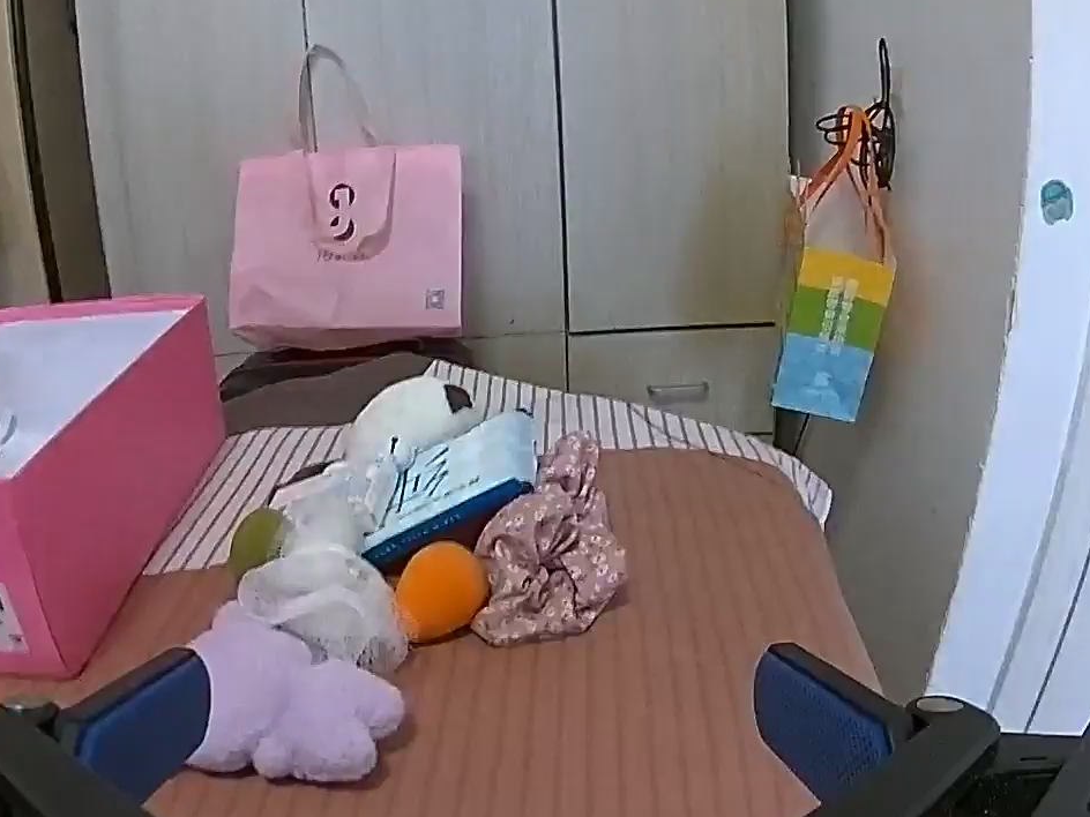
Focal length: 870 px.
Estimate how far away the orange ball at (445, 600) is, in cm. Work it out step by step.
Actual size ≈ 4.3 cm
Opposite edges: (427, 546), (456, 633)
Apparent size = √((456 − 427)² + (633 − 546)²) = 92 px
Distance from the camera = focal length × actual size / apparent size = 870 × 4.3 / 92 = 40.7 cm
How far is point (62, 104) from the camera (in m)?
1.29
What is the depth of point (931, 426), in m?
0.79
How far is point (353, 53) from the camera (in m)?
1.11
